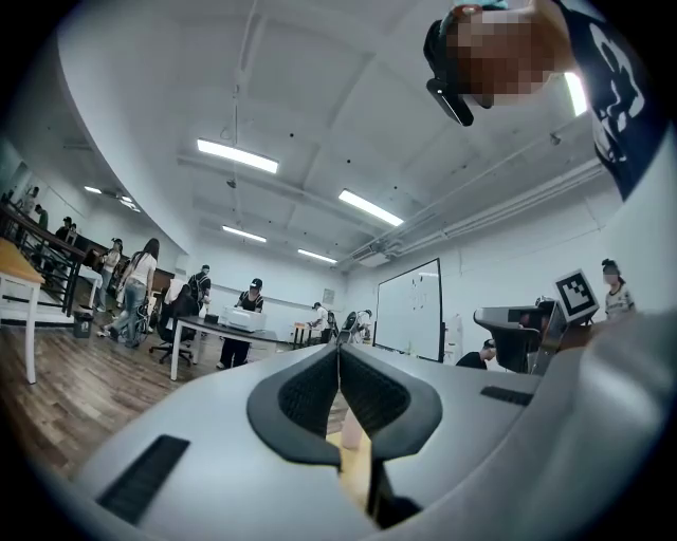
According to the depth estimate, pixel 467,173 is 2.41 m from the camera.
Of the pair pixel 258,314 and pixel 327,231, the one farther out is pixel 327,231.
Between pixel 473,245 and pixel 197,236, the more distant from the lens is pixel 197,236.
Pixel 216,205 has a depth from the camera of 3.97 m.
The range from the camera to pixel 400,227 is 3.98 m.
